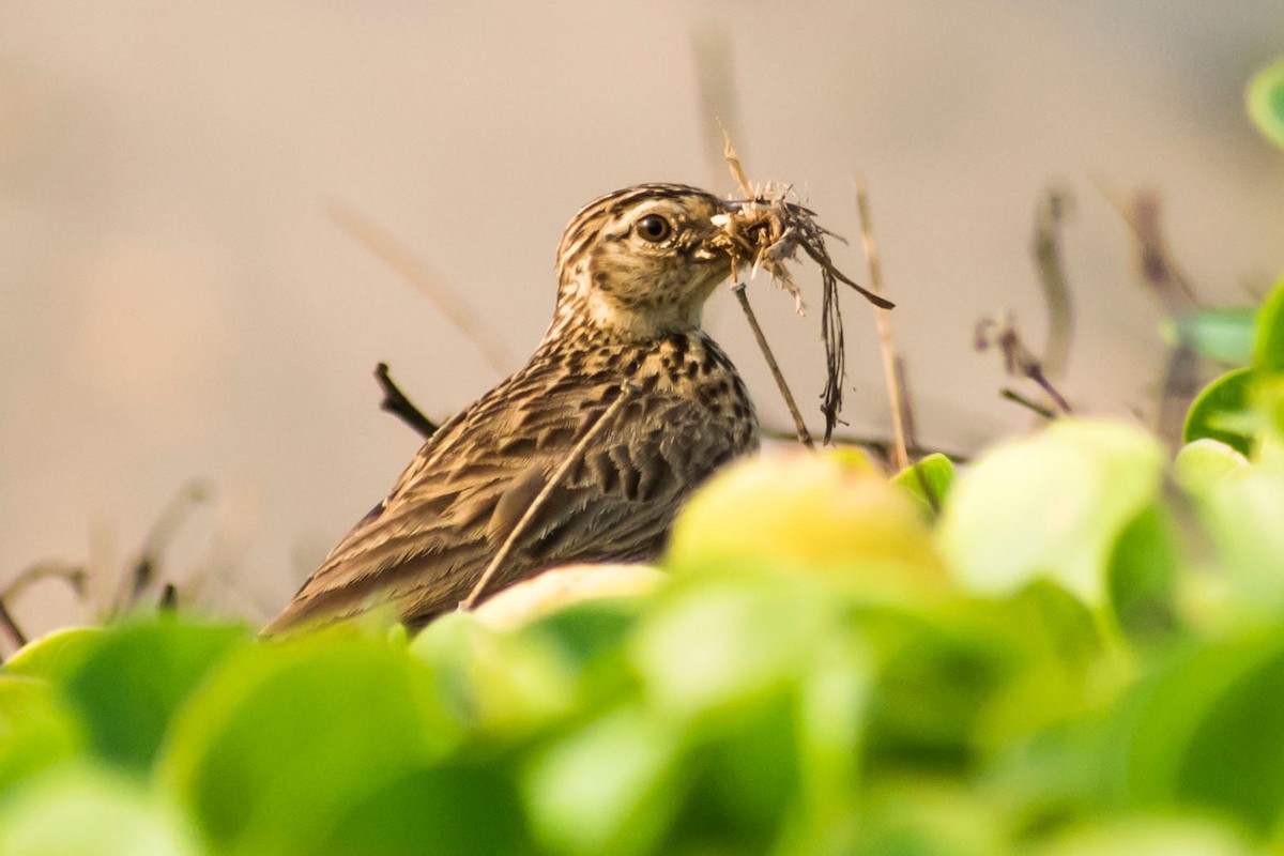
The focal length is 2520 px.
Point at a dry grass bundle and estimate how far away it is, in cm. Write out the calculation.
Location: (776, 249)
Endpoints: (724, 134), (837, 422)
Span in the image = √((837 - 724)² + (422 - 134)²) = 309 px
True span ≈ 7.0 cm
Depth = focal length × true span / span in the image = 2520 × 7.0 / 309 = 57.1 cm
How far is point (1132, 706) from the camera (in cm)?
27.7
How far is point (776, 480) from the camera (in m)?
0.32
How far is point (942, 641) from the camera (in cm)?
28.5
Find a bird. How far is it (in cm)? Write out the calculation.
Location: (564, 430)
Endpoints: (271, 635), (733, 203)
Span in the image = √((733 - 271)² + (635 - 203)²) = 633 px
True span ≈ 15.5 cm
Depth = focal length × true span / span in the image = 2520 × 15.5 / 633 = 61.7 cm
